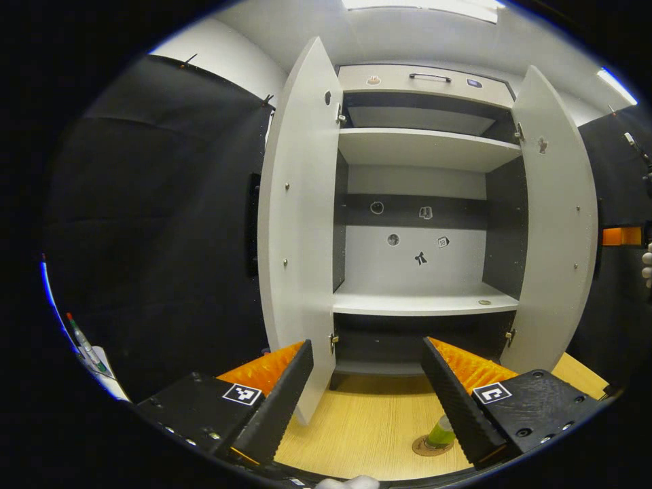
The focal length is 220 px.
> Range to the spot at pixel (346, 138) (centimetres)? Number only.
45
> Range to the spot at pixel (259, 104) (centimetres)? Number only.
94
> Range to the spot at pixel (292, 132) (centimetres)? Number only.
22
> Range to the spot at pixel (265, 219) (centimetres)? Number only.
21
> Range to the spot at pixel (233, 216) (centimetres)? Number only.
97
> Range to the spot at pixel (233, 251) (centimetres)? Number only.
99
